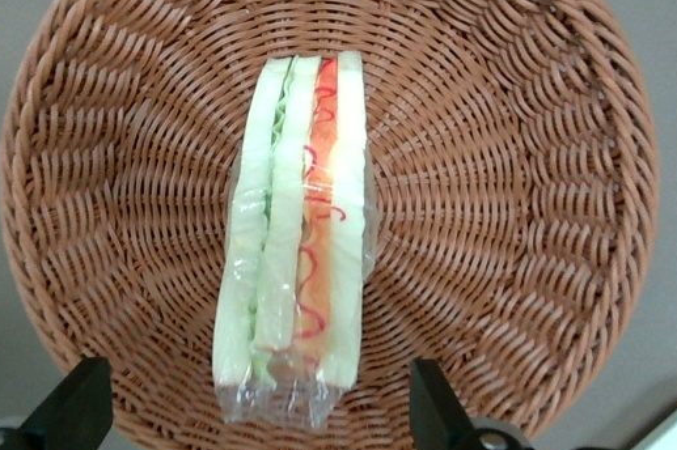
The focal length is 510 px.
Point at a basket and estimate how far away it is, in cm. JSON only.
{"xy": [508, 145], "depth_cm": 25.7}
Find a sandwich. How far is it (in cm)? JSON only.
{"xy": [296, 238], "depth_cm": 17.9}
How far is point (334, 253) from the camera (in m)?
0.18
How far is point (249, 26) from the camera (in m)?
0.25
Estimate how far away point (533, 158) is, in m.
0.26
